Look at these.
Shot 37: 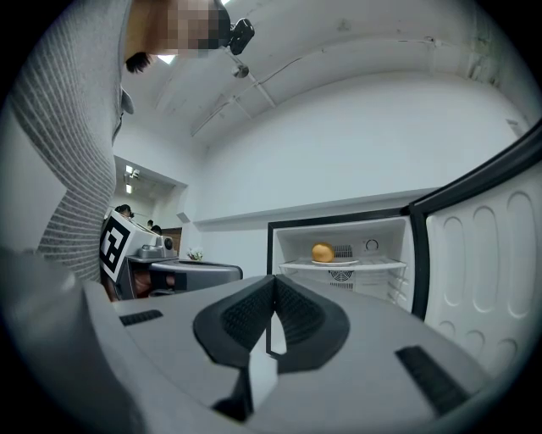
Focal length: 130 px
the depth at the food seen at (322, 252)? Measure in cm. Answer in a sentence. The distance between the camera and the food seen at (322, 252) comes out to 34.2 centimeters.
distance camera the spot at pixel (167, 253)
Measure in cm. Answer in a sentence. The depth of the spot at pixel (167, 253) is 14.4 centimeters.
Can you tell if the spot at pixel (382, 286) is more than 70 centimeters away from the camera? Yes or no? No.
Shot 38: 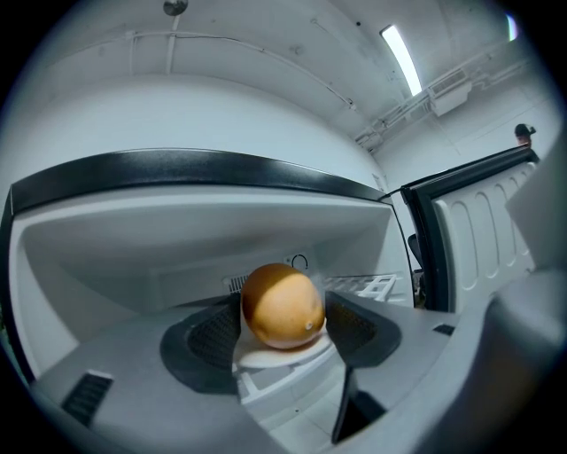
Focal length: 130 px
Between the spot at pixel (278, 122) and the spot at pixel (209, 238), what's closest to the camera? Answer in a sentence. Of the spot at pixel (278, 122) and the spot at pixel (209, 238), the lower depth value goes to the spot at pixel (209, 238).
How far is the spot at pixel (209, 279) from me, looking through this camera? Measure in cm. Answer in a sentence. From the viewpoint of this photo, the spot at pixel (209, 279) is 20.6 centimeters away.
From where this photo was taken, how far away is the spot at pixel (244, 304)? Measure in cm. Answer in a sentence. The camera depth at the spot at pixel (244, 304) is 8.3 centimeters.
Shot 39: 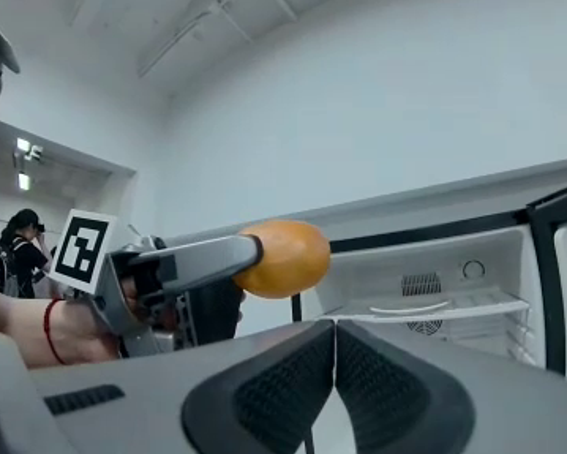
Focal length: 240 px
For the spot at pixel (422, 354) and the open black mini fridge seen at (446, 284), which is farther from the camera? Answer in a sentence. Comparing the spot at pixel (422, 354) with the open black mini fridge seen at (446, 284), the object at greater depth is the open black mini fridge seen at (446, 284).
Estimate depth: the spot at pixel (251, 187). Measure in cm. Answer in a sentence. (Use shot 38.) Relative to the camera, the spot at pixel (251, 187) sits at a depth of 5.9 centimeters.
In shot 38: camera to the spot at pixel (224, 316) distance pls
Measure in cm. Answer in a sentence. The spot at pixel (224, 316) sits 6.3 centimeters from the camera.
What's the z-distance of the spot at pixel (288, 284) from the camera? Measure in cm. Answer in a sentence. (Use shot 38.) The spot at pixel (288, 284) lies at roughly 8.3 centimeters from the camera.
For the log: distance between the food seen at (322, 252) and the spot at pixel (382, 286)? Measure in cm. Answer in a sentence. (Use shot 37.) Between the food seen at (322, 252) and the spot at pixel (382, 286), the distance is 29.5 centimeters.
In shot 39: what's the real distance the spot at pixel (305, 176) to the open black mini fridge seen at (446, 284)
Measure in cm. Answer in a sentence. Measured in 3D, the distance from the spot at pixel (305, 176) to the open black mini fridge seen at (446, 284) is 93.2 centimeters.
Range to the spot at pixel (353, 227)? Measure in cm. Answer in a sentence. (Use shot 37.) The distance between the lens and the spot at pixel (353, 227) is 31.0 centimeters.
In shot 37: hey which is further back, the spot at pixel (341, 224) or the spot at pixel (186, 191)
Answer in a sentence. Looking at the spot at pixel (341, 224) and the spot at pixel (186, 191), the one further back is the spot at pixel (186, 191).
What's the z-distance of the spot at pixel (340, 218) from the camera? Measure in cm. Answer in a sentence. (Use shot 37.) The image puts the spot at pixel (340, 218) at a depth of 31.0 centimeters.
